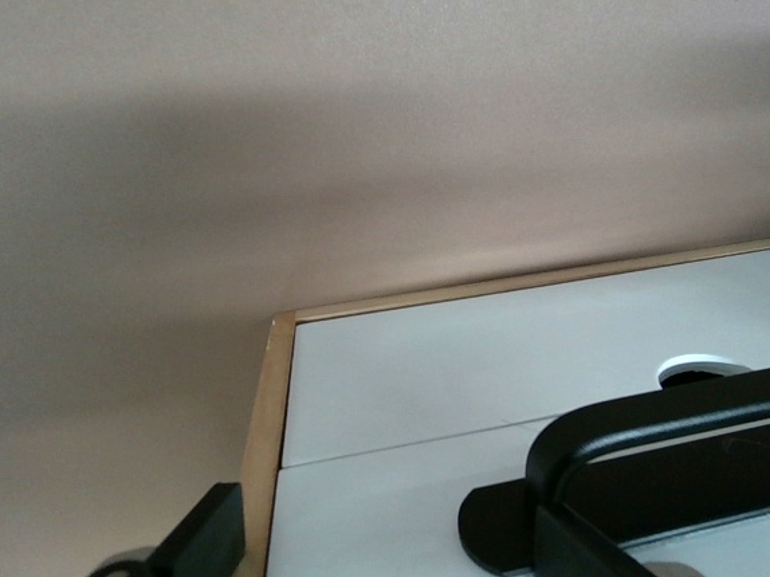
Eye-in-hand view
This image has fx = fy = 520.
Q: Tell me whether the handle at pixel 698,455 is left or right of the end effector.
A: right
